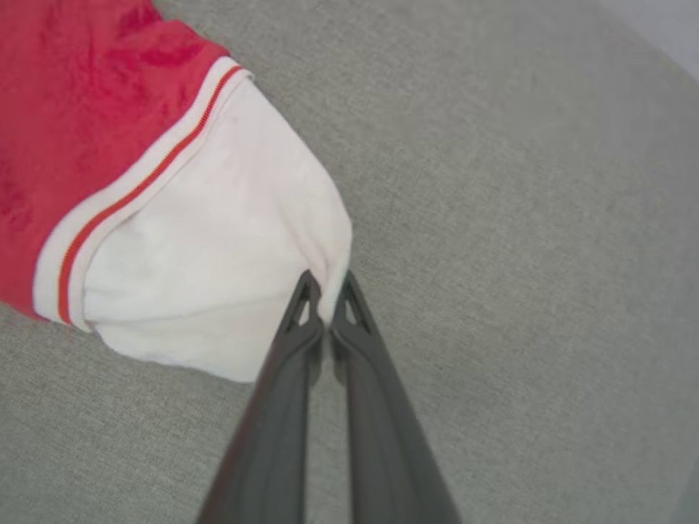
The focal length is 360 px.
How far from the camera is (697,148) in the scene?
26.3cm

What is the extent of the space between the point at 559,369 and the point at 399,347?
0.333 ft

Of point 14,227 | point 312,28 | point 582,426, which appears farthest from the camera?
point 582,426

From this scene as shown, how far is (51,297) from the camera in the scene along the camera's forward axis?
0.473ft

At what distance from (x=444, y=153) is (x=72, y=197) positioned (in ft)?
0.618

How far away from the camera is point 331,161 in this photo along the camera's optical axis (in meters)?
0.186

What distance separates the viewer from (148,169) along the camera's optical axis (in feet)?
0.507

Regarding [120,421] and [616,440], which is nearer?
[120,421]

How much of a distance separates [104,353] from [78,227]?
0.061 meters

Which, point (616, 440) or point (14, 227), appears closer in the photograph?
point (14, 227)

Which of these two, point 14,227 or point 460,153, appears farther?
point 460,153

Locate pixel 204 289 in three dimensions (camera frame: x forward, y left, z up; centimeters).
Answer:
(14.7, 6.1, -1.1)

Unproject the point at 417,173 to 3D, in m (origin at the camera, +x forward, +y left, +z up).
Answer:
(0.198, -0.037, 0.049)

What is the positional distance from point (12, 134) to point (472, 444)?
0.920 ft

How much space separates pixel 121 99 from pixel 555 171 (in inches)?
9.49

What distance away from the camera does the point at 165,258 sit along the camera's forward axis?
0.149m

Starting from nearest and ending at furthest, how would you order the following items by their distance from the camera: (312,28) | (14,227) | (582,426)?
(14,227), (312,28), (582,426)

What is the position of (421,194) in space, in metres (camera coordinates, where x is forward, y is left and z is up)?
(0.198, -0.039, 0.037)

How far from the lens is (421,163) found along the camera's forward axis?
199mm

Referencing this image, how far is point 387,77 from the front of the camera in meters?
0.198

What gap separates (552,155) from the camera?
222 millimetres

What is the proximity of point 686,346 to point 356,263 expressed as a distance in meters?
0.238

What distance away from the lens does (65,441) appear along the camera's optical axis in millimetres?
159
